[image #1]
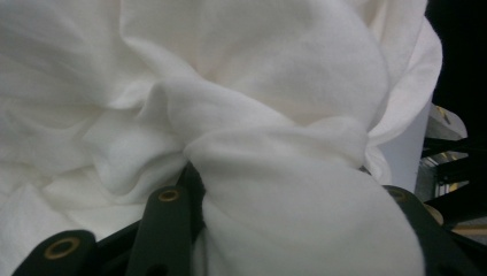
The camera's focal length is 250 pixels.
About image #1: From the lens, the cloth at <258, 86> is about 8.5 cm away.
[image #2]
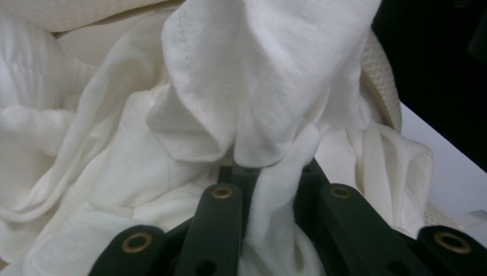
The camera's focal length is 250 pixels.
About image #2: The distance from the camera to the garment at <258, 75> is 7.8 cm.
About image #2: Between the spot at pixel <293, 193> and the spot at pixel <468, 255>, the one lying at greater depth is the spot at pixel <293, 193>.
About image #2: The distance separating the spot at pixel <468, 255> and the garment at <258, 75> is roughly 6.7 cm.
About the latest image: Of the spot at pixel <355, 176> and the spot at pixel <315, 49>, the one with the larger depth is the spot at pixel <355, 176>.
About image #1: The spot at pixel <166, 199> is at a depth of 7.6 cm.
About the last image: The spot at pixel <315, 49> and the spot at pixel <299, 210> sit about 5.1 cm from each other.
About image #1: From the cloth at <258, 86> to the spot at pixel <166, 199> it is 4.7 cm.
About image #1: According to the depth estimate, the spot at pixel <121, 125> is 9.8 cm from the camera.
